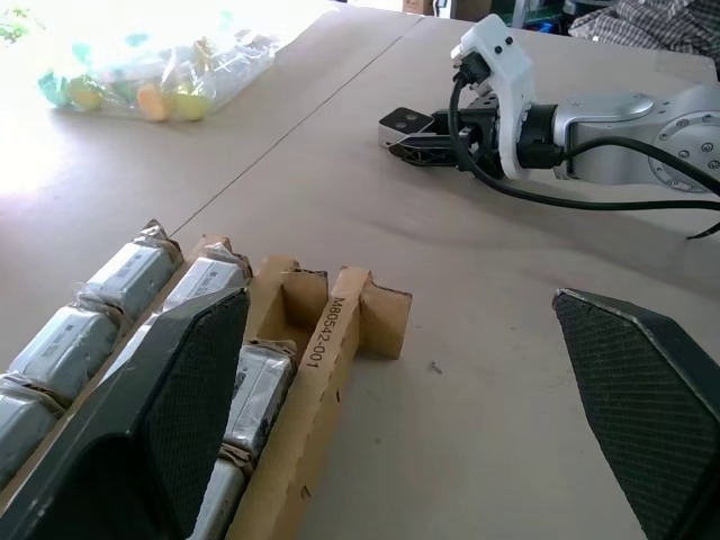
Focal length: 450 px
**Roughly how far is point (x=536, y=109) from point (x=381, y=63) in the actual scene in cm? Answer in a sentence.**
Point (x=381, y=63) lies at a distance from point (x=536, y=109) of about 29.9 centimetres.

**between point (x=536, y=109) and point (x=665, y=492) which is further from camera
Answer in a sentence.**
Out of point (x=536, y=109) and point (x=665, y=492), the one further from the camera is point (x=536, y=109).

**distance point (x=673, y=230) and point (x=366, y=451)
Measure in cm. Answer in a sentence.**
Measured in 3D, the distance from point (x=673, y=230) to point (x=366, y=451) is 28.2 centimetres.

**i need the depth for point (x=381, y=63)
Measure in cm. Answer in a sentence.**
Measured from the camera, point (x=381, y=63) is 54.0 centimetres away.

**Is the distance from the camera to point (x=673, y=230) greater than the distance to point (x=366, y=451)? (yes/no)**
yes

